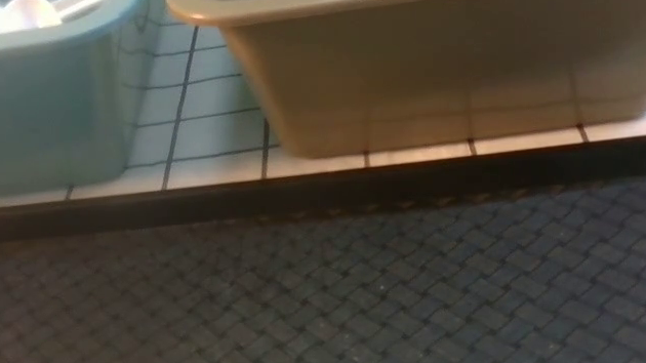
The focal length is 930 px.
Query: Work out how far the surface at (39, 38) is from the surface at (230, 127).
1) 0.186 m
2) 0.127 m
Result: 2) 0.127 m
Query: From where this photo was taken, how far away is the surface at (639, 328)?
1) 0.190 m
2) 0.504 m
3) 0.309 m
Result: 3) 0.309 m
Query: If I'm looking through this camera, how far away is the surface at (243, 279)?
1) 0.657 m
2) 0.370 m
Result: 2) 0.370 m
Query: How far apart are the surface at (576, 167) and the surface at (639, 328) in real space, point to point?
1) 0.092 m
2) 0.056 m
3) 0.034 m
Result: 1) 0.092 m
